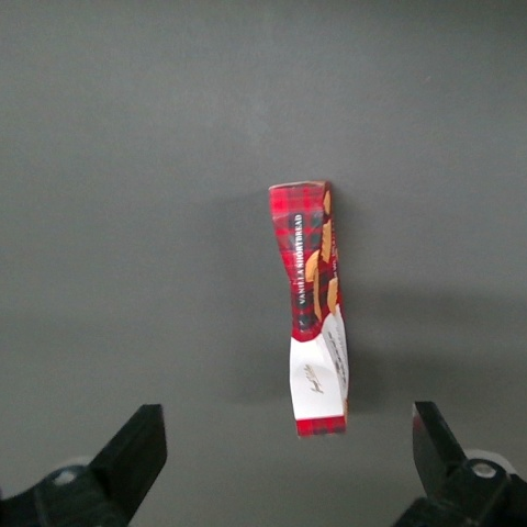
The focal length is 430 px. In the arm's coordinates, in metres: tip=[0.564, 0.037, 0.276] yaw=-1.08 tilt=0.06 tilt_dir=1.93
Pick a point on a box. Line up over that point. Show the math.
Box: pixel (314, 307)
Where the gripper would land: (313, 299)
Gap right in the image ≈ 0.000 m
Gap up in the image ≈ -0.008 m
Image right, in the arm's axes = (cos(yaw), sin(yaw)) = (cos(-1.08), sin(-1.08)) = (0.471, -0.882)
Image up, in the arm's axes = (-sin(yaw), cos(yaw)) = (0.882, 0.471)
Move = gap right × image right + gap up × image up = 0.000 × (0.471, -0.882) + (-0.008) × (0.882, 0.471) = (-0.007, -0.004) m
New position = tip + move = (0.564, 0.037) + (-0.007, -0.004) = (0.557, 0.033) m
Distance to move = √((-0.007)² + (-0.004)²) = 0.008 m
Lined up to begin with (within 0.02 m)? 0.008 < 0.02, so yes
